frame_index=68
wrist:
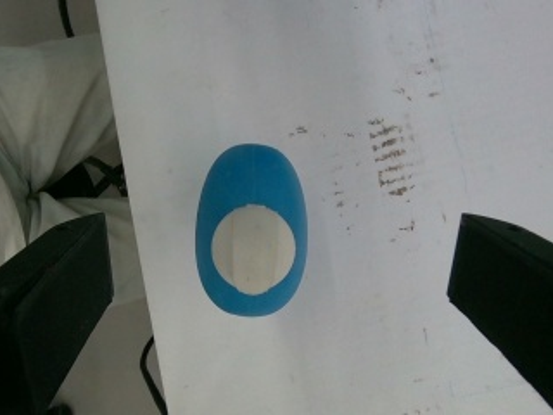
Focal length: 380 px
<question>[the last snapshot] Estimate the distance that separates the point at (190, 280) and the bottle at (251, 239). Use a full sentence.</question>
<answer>The distance separating the point at (190, 280) and the bottle at (251, 239) is roughly 20.7cm.</answer>
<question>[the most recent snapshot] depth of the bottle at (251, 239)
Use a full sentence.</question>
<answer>The bottle at (251, 239) lies at roughly 14.0cm from the camera.</answer>
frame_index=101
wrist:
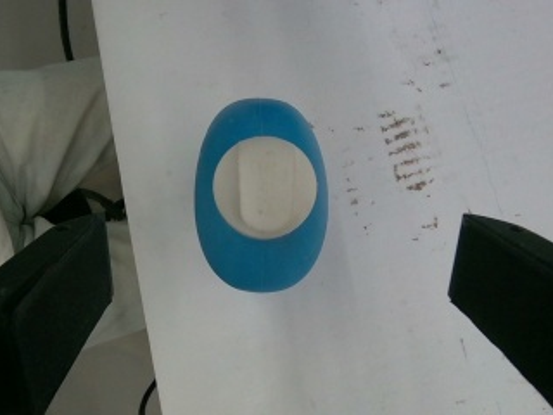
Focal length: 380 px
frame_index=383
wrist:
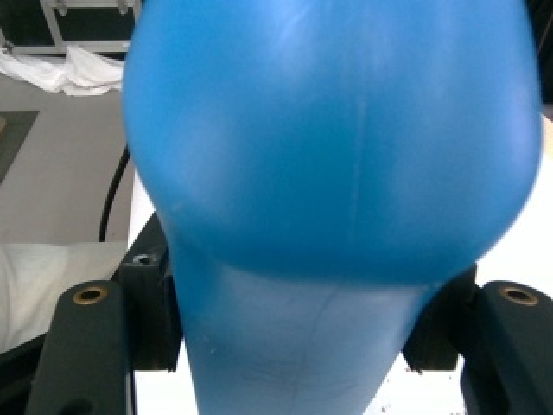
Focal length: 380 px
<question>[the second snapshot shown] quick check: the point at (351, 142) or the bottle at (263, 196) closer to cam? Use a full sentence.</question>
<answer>Of the point at (351, 142) and the bottle at (263, 196), nearest the camera position is the bottle at (263, 196).</answer>
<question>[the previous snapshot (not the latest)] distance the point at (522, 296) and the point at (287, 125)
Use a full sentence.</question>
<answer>The 3D distance between the point at (522, 296) and the point at (287, 125) comes to 9.1cm.</answer>
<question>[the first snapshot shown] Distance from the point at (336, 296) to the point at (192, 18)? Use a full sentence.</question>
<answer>Measured in 3D, the distance from the point at (192, 18) to the point at (336, 296) is 28.2cm.</answer>
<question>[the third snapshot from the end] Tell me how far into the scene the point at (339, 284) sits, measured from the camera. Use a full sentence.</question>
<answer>The camera is separated from the point at (339, 284) by 34.0cm.</answer>
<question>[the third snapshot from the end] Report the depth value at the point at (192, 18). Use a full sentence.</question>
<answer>Relative to the camera, the point at (192, 18) sits at a depth of 33.5cm.</answer>
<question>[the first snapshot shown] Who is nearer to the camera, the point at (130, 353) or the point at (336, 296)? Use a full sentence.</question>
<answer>Between the point at (130, 353) and the point at (336, 296), the one closer to the camera is the point at (336, 296).</answer>
